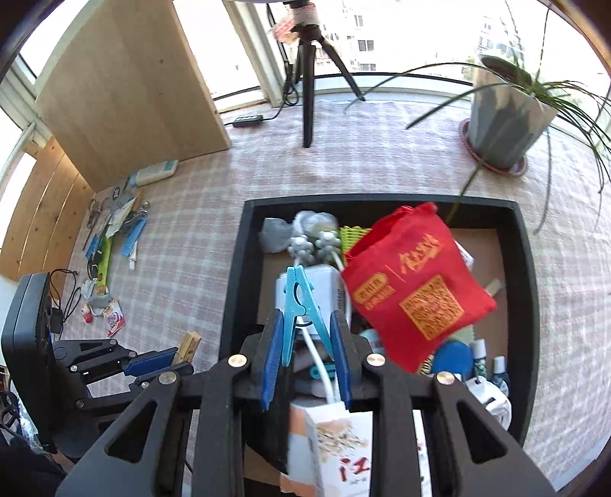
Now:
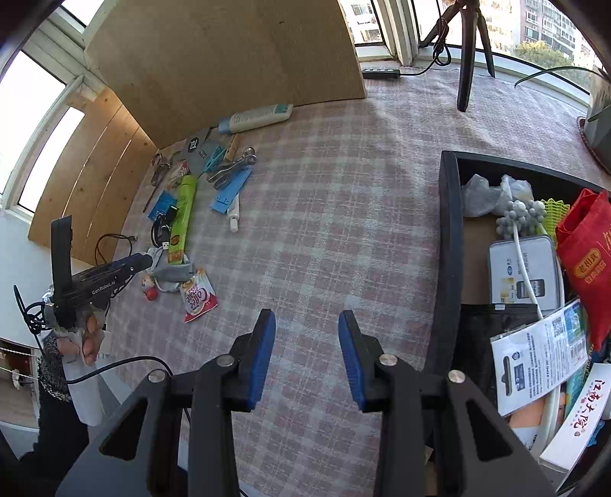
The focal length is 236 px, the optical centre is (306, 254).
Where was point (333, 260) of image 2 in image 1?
[182, 291]
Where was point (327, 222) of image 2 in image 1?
[181, 263]
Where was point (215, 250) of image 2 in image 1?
[123, 285]
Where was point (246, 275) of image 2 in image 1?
[138, 302]
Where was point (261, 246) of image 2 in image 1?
[146, 281]
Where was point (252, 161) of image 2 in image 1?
[145, 215]
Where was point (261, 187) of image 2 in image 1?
[150, 235]
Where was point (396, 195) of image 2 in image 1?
[225, 239]
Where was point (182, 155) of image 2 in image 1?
[109, 202]
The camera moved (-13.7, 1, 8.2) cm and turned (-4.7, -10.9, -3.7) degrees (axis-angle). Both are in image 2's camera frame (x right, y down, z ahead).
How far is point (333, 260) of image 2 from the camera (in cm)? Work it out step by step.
In image 1: (182, 291)
Lens distortion: too large to triangulate
Depth by eye ≈ 22.8 cm
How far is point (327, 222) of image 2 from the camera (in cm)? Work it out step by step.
In image 1: (181, 263)
Lens distortion: too large to triangulate
Depth by eye ≈ 24.2 cm
